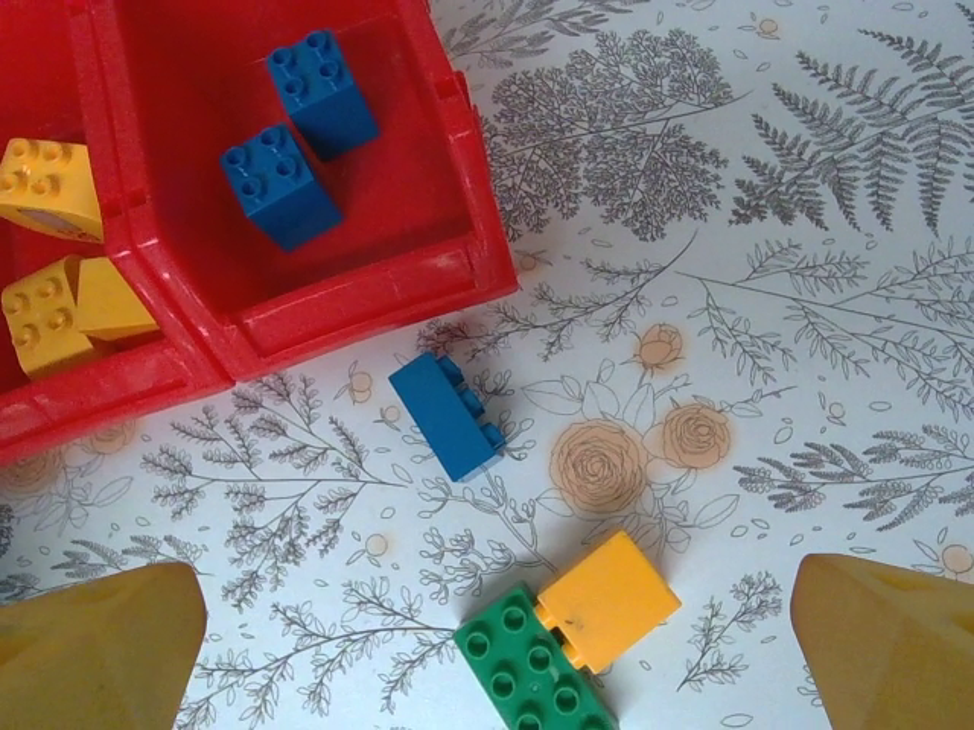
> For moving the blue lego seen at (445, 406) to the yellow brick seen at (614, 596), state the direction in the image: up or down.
down
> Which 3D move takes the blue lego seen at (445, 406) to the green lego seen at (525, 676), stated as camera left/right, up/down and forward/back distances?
right: 1.2 in, down: 3.8 in, back: 0.4 in
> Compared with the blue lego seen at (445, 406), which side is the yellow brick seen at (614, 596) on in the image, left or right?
right
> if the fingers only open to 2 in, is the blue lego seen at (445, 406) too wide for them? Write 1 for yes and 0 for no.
0
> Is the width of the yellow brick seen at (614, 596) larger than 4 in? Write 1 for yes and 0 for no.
0
